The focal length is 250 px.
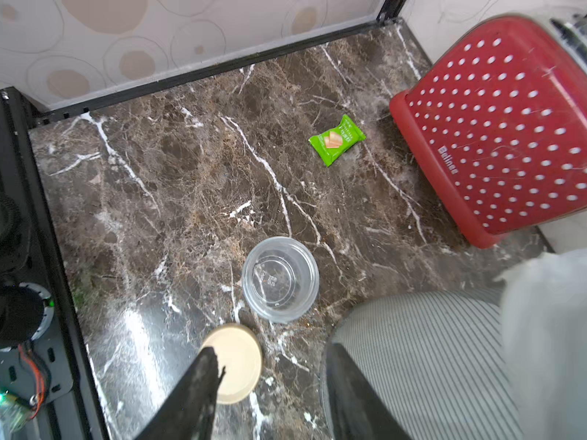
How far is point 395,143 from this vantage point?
45.9 cm

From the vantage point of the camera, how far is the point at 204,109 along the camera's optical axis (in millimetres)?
395

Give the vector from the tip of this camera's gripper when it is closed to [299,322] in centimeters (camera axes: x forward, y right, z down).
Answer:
(25.1, 1.5, 8.3)

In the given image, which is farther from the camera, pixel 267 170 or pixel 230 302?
pixel 267 170

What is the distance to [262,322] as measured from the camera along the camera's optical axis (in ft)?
1.099

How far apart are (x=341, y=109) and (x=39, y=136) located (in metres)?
0.479

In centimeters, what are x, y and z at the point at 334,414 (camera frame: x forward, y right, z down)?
(8.5, 1.4, 6.2)

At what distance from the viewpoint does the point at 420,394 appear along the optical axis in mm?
178

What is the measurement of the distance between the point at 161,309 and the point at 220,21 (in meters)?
0.447

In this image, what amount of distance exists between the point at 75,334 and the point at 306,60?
537 millimetres

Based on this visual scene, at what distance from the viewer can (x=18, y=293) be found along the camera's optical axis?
242 mm

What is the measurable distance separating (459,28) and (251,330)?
24.71 inches

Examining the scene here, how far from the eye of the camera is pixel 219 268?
339 mm

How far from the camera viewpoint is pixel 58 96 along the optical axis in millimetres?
377

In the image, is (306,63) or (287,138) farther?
(306,63)

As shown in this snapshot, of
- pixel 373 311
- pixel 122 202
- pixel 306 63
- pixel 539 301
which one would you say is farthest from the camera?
pixel 306 63

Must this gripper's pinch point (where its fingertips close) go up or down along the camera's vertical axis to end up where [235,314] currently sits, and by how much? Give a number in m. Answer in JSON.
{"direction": "down", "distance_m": 0.069}

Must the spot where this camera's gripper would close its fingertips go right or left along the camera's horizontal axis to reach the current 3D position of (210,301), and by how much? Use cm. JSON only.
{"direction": "left", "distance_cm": 10.5}

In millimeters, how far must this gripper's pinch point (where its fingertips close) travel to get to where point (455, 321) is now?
171

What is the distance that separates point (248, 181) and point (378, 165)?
227mm

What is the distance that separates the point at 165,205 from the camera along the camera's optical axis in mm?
343

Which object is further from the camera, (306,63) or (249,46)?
(249,46)

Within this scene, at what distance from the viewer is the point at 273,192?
38.5cm

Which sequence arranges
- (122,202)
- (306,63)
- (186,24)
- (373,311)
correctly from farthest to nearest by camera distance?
(306,63) → (186,24) → (122,202) → (373,311)

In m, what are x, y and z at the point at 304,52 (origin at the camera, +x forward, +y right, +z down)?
(0.467, 0.019, -0.294)

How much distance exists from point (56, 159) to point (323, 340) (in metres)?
0.451

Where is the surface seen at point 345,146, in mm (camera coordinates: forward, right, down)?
(417, 84, -113)
